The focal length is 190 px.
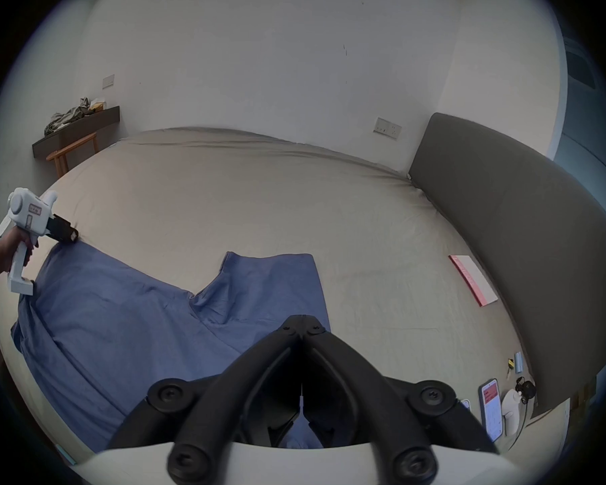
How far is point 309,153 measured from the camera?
91.4cm

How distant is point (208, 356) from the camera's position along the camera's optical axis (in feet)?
0.668

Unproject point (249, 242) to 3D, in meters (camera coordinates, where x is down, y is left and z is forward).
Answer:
(0.000, 0.110, 0.385)

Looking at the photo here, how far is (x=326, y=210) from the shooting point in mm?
538

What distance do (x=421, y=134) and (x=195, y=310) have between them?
1.446m

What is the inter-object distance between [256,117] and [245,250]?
0.983 metres

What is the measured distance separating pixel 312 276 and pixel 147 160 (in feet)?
2.676

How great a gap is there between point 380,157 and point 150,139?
144.2 cm

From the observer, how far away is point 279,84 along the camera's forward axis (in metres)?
0.833

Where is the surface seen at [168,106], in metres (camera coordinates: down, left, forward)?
(-0.898, 0.903, 0.843)

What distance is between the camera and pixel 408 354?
0.264 metres

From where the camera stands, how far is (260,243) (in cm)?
38.8

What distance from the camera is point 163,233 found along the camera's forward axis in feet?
1.120

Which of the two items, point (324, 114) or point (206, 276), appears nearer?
point (206, 276)

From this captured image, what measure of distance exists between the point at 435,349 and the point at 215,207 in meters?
0.584

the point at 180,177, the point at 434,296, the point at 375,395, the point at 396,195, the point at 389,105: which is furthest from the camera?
the point at 389,105

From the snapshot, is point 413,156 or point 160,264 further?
point 413,156

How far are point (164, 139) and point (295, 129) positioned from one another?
777 millimetres

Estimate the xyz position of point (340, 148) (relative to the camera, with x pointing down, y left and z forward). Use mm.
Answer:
(-590, -233, 1088)

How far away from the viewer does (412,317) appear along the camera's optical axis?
0.323 metres

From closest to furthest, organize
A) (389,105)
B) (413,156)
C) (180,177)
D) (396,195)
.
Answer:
(180,177) → (396,195) → (389,105) → (413,156)

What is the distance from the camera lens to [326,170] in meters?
0.788

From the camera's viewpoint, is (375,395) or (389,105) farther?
(389,105)
